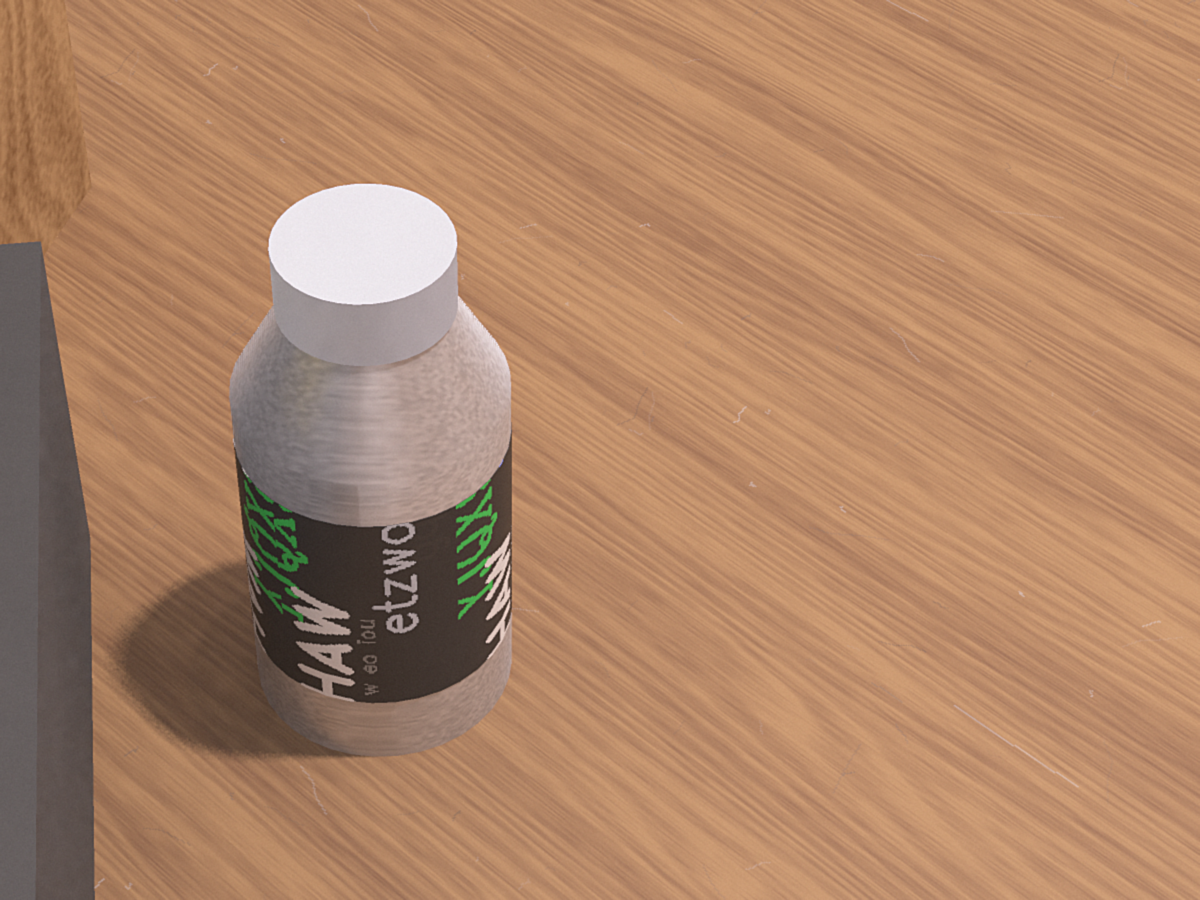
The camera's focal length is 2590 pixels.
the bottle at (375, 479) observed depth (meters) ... 0.42
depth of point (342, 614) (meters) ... 0.44
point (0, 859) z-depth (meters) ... 0.36
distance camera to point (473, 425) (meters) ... 0.42
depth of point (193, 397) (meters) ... 0.53
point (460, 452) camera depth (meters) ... 0.42
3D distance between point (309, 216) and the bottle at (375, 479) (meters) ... 0.04
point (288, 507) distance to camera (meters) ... 0.43
